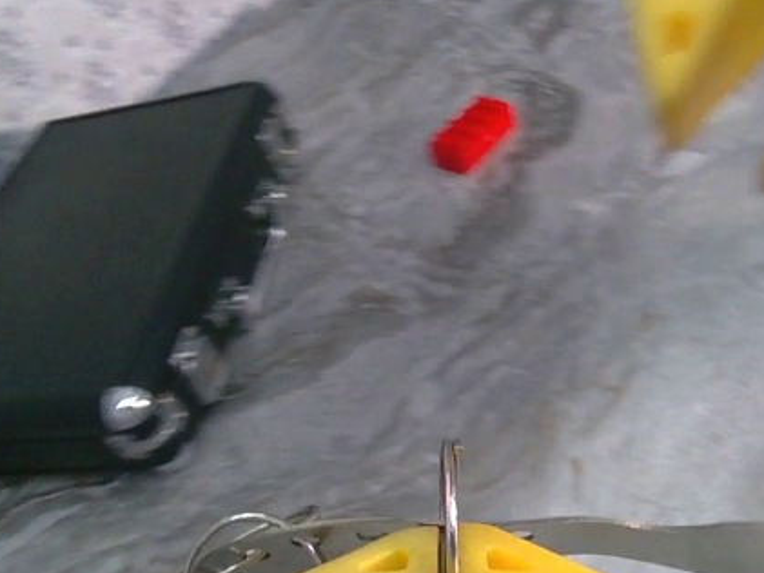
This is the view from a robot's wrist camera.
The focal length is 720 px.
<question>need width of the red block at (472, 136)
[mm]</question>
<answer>36 millimeters</answer>
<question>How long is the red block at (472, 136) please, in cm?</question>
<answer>6.8 centimeters</answer>
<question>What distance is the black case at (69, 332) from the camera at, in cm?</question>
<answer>37.6 centimeters</answer>
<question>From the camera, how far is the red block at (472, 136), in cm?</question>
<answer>50.2 centimeters</answer>
